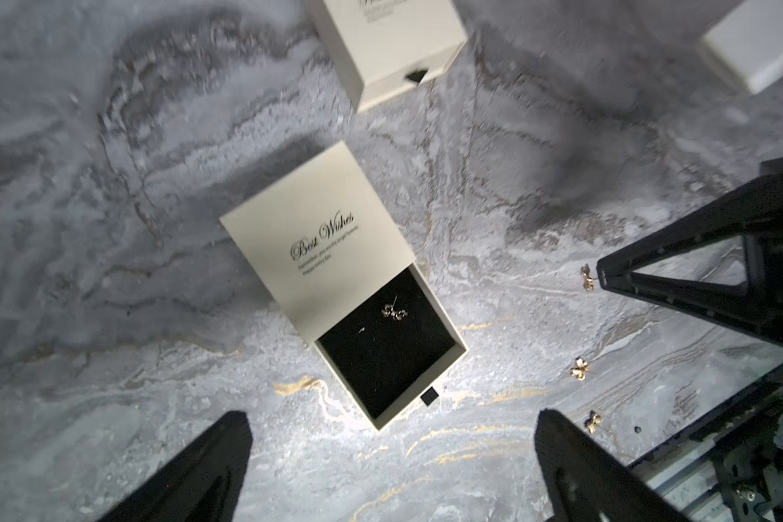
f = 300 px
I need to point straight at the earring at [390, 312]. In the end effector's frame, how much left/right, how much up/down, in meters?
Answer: Left by 0.003 meters, down by 0.025 meters
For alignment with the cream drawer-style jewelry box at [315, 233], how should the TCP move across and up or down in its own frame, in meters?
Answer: Left by 0.044 meters, up by 0.023 meters
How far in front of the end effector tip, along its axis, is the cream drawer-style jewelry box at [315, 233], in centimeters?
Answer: 9.4 centimeters
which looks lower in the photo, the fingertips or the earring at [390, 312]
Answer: The fingertips
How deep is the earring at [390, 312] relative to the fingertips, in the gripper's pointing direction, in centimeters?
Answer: 9.1 centimeters
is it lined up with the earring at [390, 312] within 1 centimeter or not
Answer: No
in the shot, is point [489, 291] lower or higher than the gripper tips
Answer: Higher
